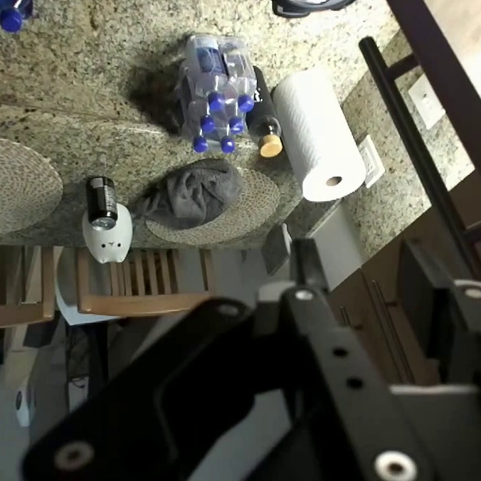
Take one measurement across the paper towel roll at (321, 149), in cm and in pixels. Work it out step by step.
Real span ~ 31.2 cm
Opposite edges: (291, 74), (340, 197)
Span in the image = sqrt((340 - 291)**2 + (197 - 74)**2) = 132 px
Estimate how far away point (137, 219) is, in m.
1.398
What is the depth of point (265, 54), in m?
1.141
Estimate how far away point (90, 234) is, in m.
1.241
